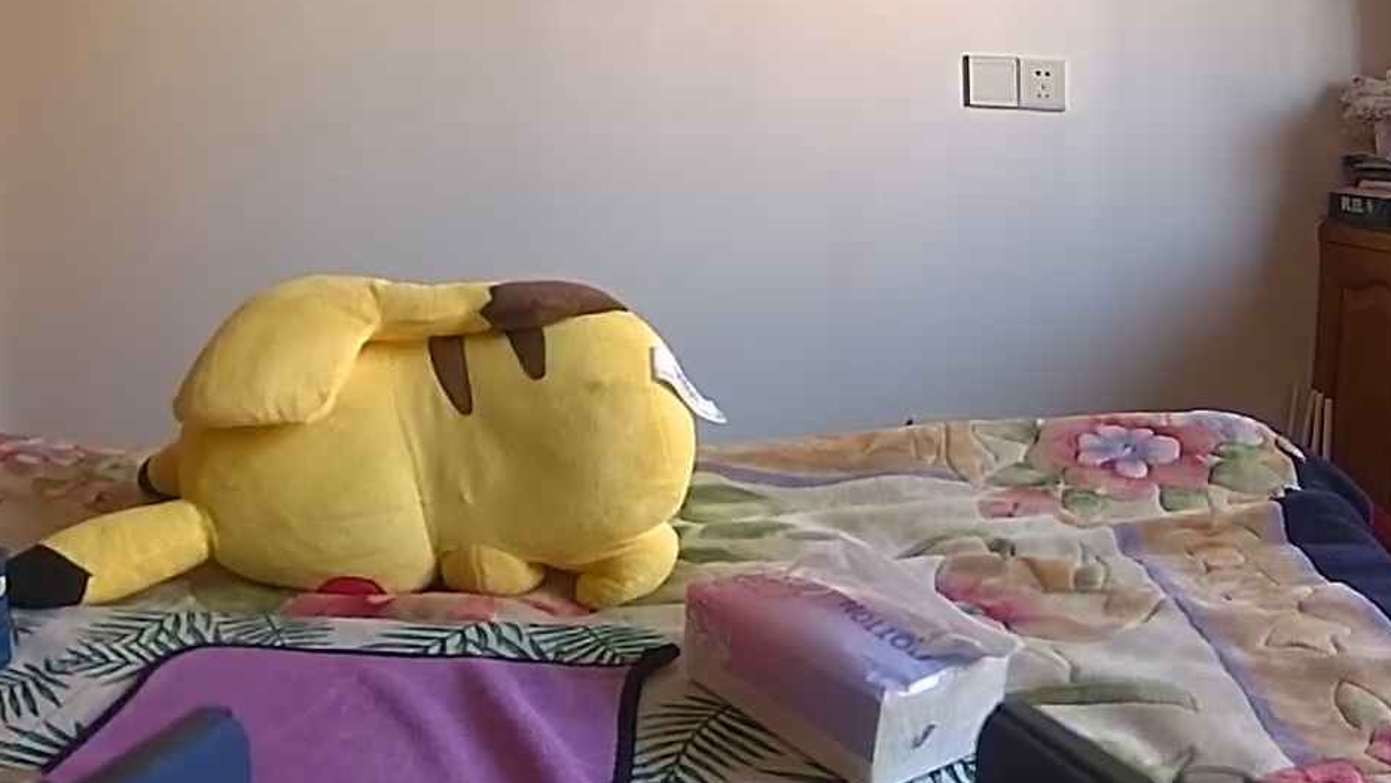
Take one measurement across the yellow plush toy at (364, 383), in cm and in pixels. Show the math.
Actual size ≈ 21.5 cm
Edges: (364, 577), (365, 278)
Size in pixels = √((365 − 364)² + (577 − 278)²) = 299 px
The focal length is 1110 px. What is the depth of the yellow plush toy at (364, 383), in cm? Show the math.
Depth = focal length × actual size / size in pixels = 1110 × 21.5 / 299 = 79.8 cm
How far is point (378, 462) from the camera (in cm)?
74.9
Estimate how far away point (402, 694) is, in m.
0.57
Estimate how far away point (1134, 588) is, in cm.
72.1
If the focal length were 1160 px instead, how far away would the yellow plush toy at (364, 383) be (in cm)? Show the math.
Depth = focal length × actual size / size in pixels = 1160 × 21.5 / 299 = 83.4 cm
